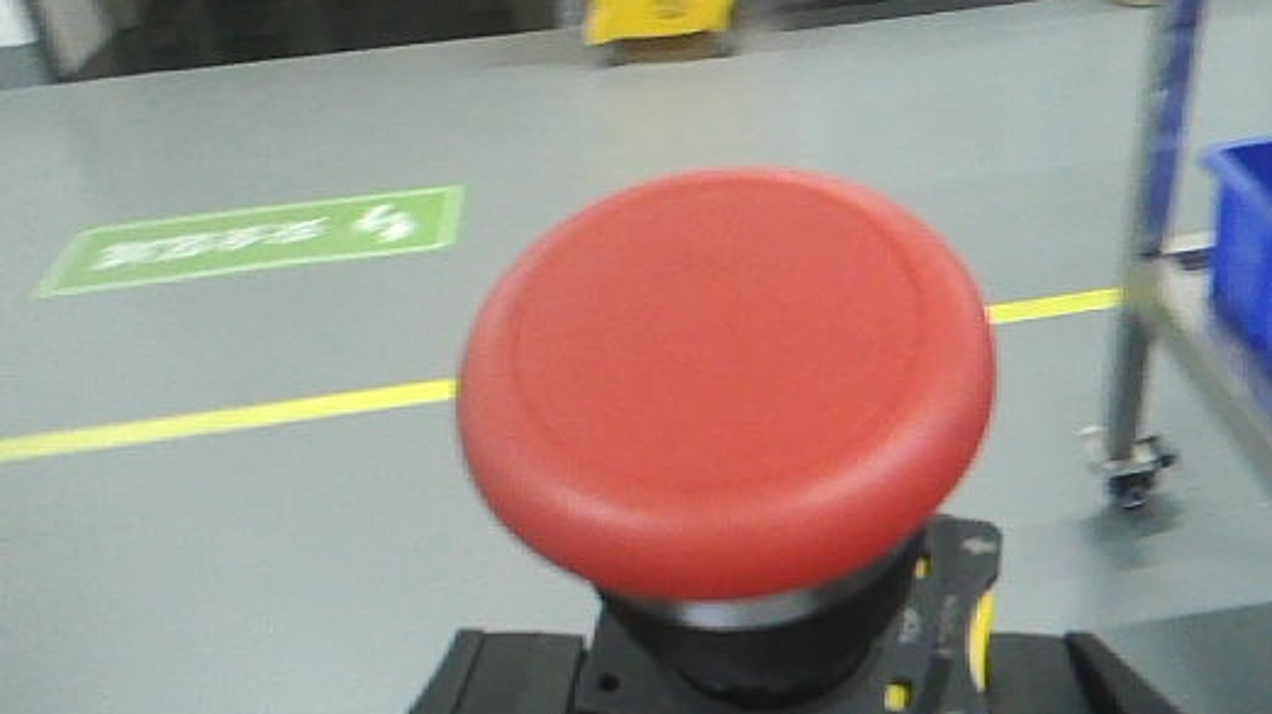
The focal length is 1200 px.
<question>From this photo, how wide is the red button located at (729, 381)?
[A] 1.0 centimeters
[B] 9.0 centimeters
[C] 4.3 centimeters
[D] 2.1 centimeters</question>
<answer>C</answer>
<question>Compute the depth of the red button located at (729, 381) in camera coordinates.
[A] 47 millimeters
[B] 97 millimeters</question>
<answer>B</answer>
